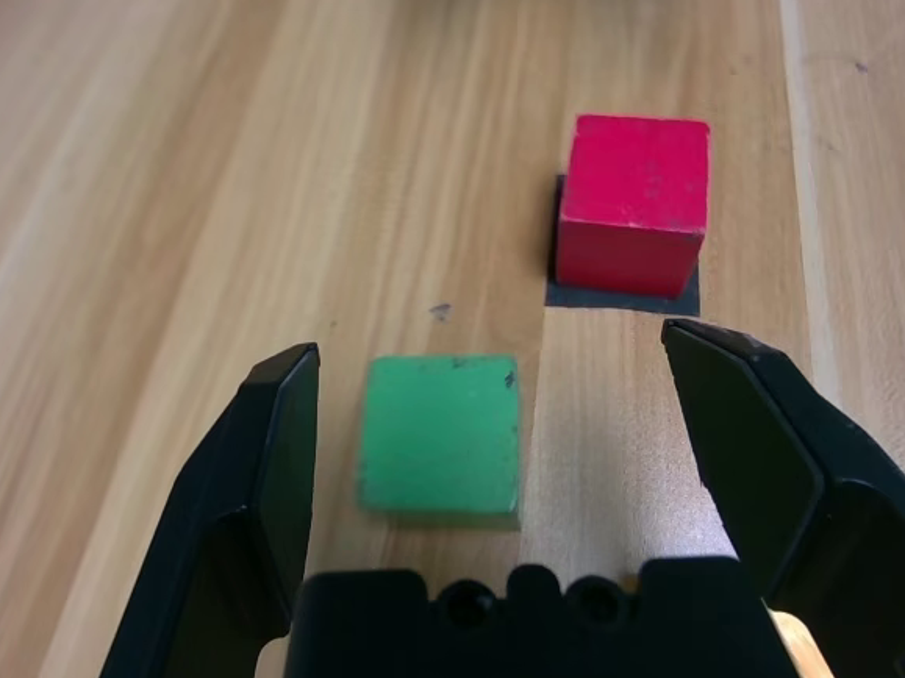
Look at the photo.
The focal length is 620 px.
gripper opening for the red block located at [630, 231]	3.8 cm
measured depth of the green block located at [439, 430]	15.2 cm
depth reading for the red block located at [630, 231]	17.1 cm
